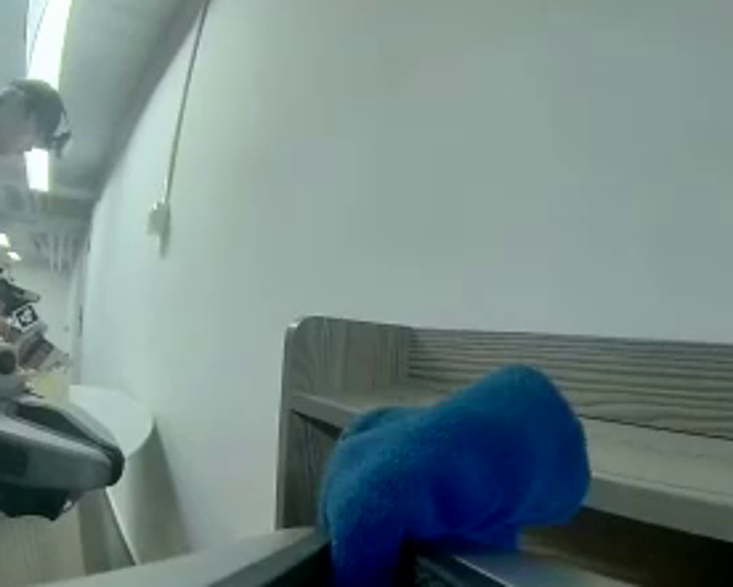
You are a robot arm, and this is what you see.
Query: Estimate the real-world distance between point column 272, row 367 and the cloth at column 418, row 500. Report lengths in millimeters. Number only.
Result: 503
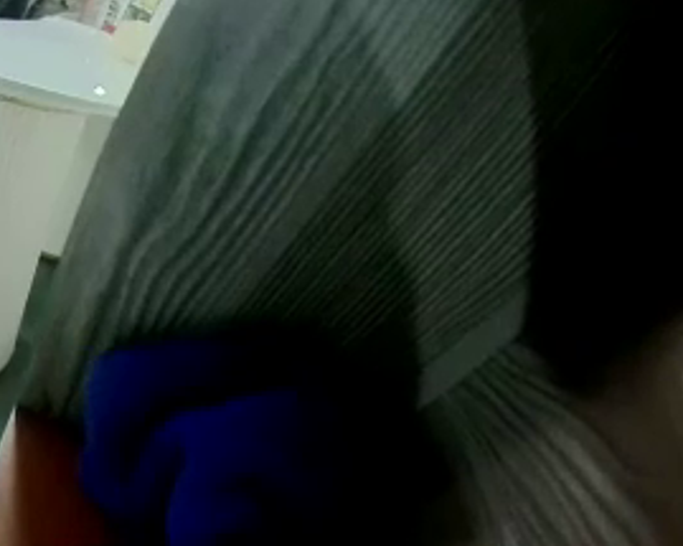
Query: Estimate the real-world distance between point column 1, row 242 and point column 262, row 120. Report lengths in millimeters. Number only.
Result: 707
